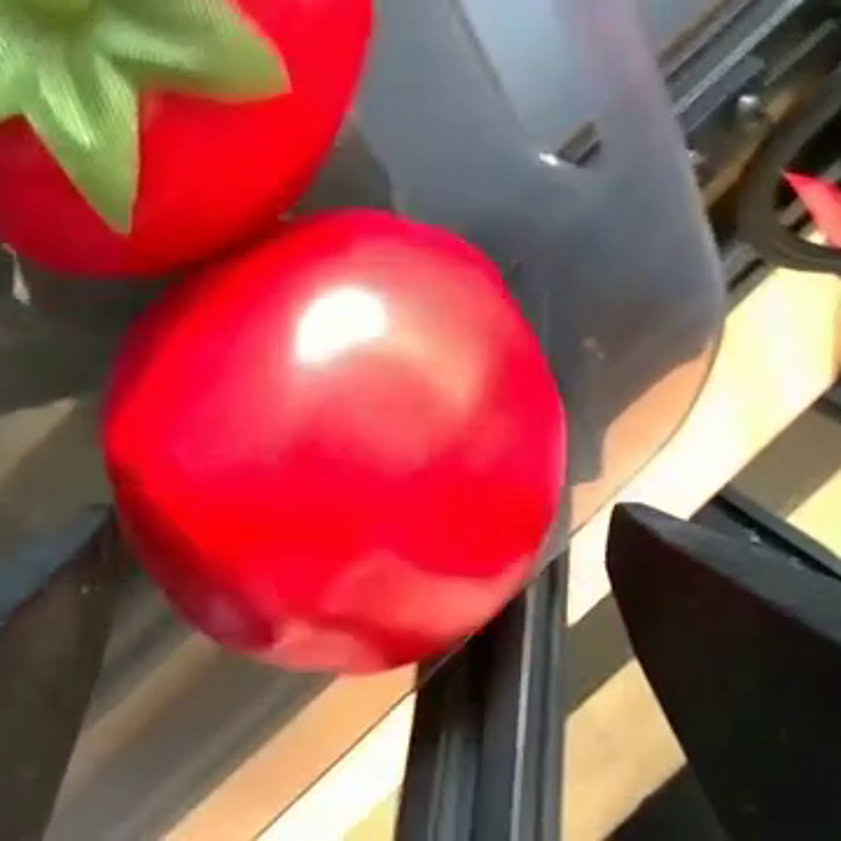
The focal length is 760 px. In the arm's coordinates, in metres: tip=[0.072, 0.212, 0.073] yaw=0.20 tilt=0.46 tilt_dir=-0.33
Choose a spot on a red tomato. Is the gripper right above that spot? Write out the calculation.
Red tomato: at (230, 155)
Going straight down, the gripper lands at: (393, 550)
Error right in the picture ≈ -0.018 m
Error up in the picture ≈ 0.055 m
Picture right, in the arm's axes = (cos(yaw), sin(yaw)) = (cos(0.20), sin(0.20)) = (0.980, 0.199)
Picture up, in the arm's axes = (-sin(yaw), cos(yaw)) = (-0.199, 0.980)
Move = error right · picture right + error up · picture up = -0.018 · (0.980, 0.199) + 0.055 · (-0.199, 0.980) = (-0.029, 0.050) m
New position = tip + move = (0.072, 0.212) + (-0.029, 0.050) = (0.043, 0.262) m
Distance to move = √((-0.029)² + 0.050²) = 0.058 m
Lined up (within 0.02 m)? 0.058 ≥ 0.02, so no
